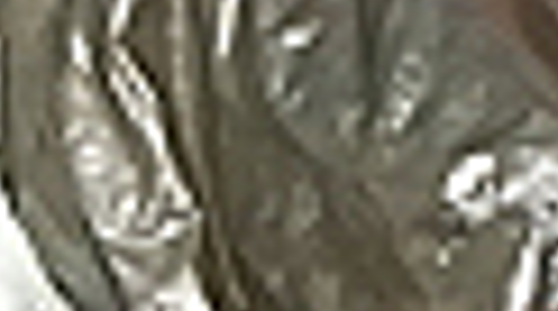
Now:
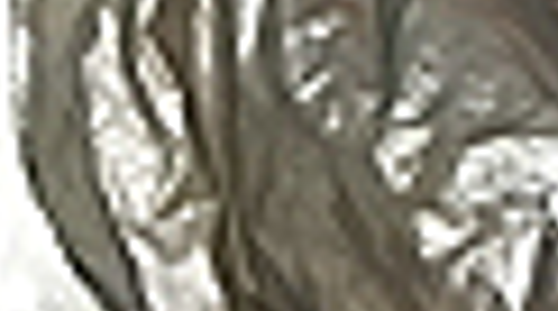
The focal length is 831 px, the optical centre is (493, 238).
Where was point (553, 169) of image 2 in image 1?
moved
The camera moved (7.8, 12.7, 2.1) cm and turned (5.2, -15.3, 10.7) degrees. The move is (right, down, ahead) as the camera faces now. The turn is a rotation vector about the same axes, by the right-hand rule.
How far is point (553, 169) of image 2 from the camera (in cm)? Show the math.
Same point in image 1: it moved, so can't triangulate
Depth by eye ≈ 12.2 cm
